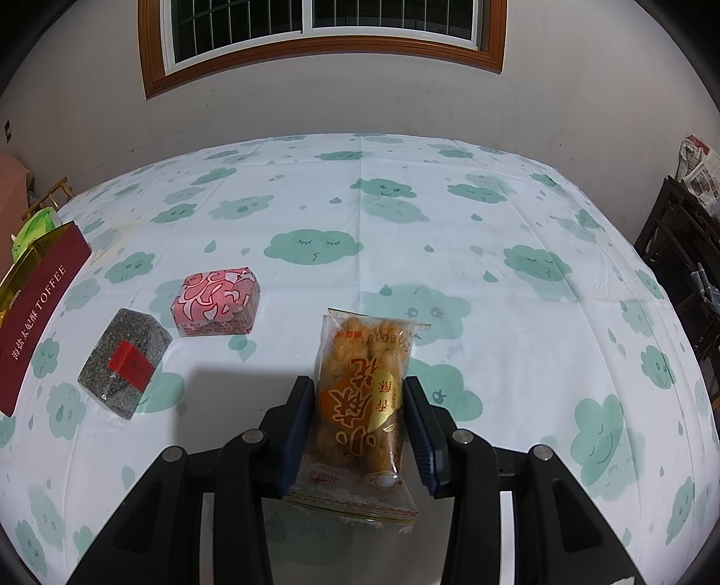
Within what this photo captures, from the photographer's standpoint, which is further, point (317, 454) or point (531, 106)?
point (531, 106)

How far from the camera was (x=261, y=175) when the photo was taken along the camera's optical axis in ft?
0.97

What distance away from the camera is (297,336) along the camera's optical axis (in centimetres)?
14.8

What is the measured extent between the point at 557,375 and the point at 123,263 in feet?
1.19

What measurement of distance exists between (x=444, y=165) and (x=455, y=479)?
0.37 metres

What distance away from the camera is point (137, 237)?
225 mm

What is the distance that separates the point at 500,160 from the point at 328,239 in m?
0.38

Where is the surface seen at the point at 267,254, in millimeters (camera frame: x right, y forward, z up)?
(-64, 194, 42)

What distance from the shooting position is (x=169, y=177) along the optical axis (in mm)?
338

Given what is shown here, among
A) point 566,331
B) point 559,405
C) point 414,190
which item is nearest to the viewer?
point 559,405

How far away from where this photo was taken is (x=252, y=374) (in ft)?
0.43

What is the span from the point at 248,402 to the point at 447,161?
15.02 inches

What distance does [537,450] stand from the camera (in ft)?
0.20

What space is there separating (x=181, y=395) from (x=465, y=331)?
16.2cm

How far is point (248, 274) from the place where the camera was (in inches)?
5.91

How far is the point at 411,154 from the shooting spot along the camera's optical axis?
347mm

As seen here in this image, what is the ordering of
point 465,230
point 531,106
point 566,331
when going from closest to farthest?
point 566,331
point 465,230
point 531,106

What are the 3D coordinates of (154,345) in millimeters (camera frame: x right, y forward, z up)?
(-114, 127, -20)

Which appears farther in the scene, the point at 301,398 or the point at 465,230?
the point at 465,230

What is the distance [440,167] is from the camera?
315mm

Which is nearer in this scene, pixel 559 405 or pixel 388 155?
pixel 559 405

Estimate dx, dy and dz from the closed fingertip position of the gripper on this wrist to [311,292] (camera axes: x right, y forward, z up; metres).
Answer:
(-0.028, 0.039, 0.048)

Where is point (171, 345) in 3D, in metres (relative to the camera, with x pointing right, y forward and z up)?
(-0.113, 0.142, -0.021)

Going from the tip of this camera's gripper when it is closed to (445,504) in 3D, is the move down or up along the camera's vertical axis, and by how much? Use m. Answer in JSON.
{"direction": "down", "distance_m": 0.045}

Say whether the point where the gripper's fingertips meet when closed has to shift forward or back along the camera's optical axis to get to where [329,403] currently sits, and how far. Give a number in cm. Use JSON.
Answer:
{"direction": "back", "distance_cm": 2.7}

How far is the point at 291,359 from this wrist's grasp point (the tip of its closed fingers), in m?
0.04

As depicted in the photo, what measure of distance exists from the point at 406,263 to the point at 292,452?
0.15 meters
